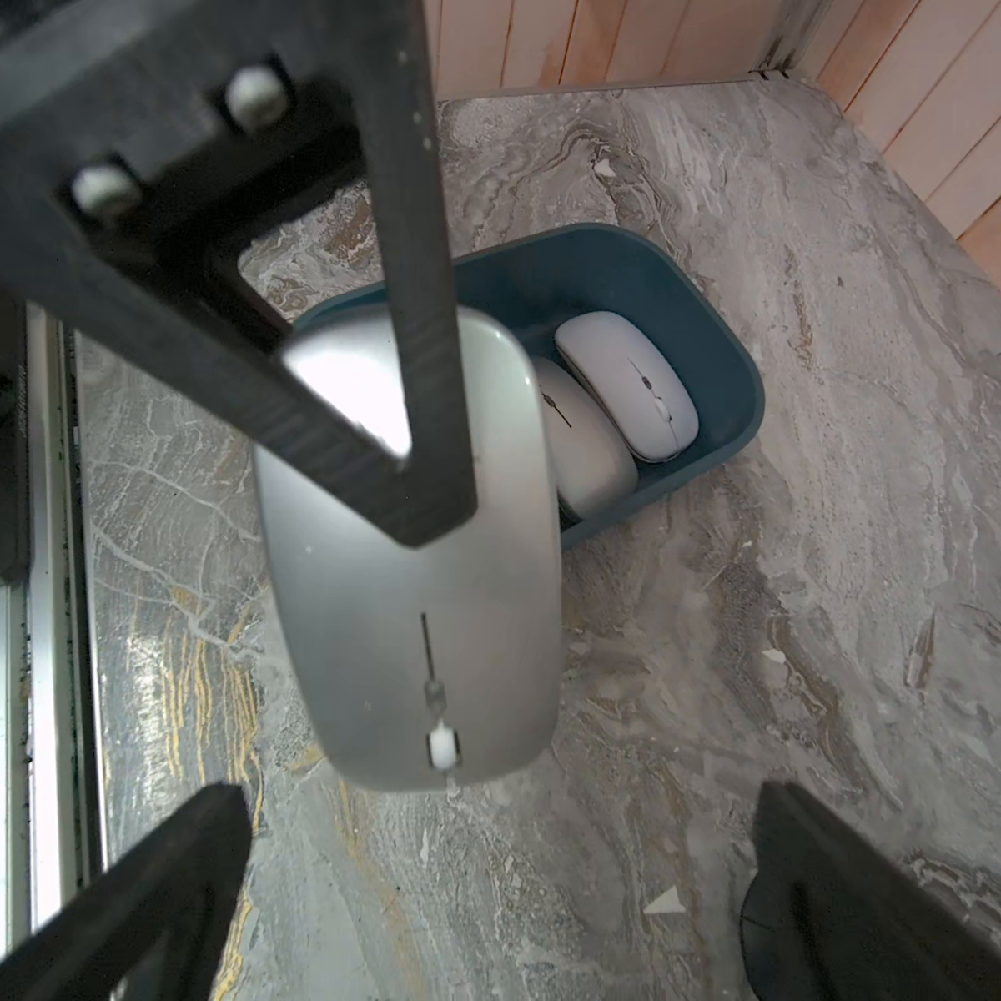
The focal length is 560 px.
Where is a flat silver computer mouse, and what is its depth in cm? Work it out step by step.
Position in the image: (413, 563)
Opposite edges: (271, 573), (559, 536)
Size in the image = √((559 − 271)² + (573 − 536)²) = 290 px
Physical size ≈ 5.5 cm
Depth = focal length × physical size ÷ size in the image = 560 × 5.5 ÷ 290 = 10.6 cm
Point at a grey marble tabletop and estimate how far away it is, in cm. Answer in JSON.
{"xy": [864, 607], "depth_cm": 33.3}
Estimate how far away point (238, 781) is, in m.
0.25
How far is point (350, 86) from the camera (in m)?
0.07
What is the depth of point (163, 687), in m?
0.26
